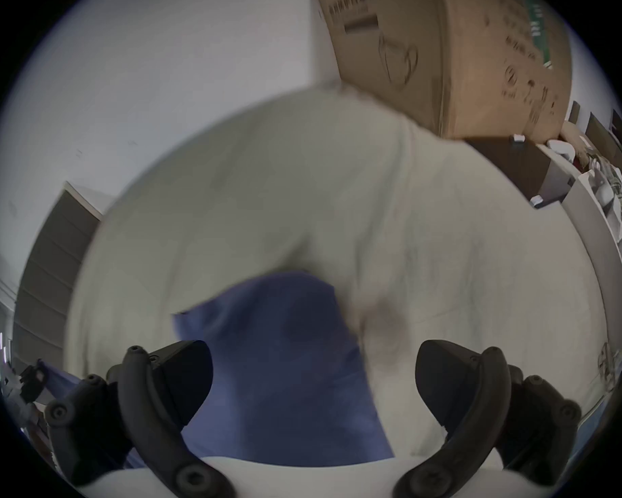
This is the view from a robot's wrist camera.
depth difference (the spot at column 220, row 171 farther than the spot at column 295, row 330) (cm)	15
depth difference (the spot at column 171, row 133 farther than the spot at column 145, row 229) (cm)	30
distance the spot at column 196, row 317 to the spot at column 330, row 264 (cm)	13
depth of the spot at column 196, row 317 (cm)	15
